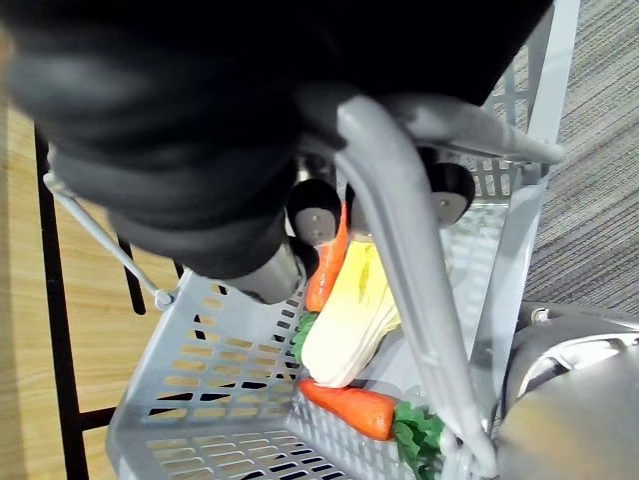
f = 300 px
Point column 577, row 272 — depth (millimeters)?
457mm

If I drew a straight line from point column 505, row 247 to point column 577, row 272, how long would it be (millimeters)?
437mm

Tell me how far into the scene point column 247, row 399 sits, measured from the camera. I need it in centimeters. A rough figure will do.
31cm

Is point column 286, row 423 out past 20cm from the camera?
yep

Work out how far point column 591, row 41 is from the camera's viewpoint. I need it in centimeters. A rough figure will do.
49cm

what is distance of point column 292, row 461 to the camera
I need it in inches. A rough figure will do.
11in

